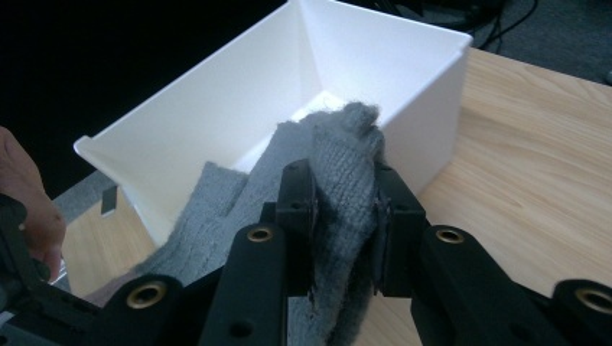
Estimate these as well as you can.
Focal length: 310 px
Prompt: Along the viewing direction, how far away is the spot at pixel (549,195)? Say it as you would aloud.
Response: Twenty-nine centimetres

Prompt: how far away is the spot at pixel (172,118) from the camera in this shot
Say it as you would aloud.
Response: Thirty-three centimetres

Prompt: If you stretched a string from the spot at pixel (566,240) straight to the spot at pixel (172,118), how long would it be? Say it as you would aloud.
Response: Thirty-nine centimetres

Prompt: What's the range from the camera to the spot at pixel (425,182)? Say it as you would aloud.
Response: Thirty-two centimetres

Prompt: The spot at pixel (537,85) is it farther from camera than the spot at pixel (503,38)?
Response: No

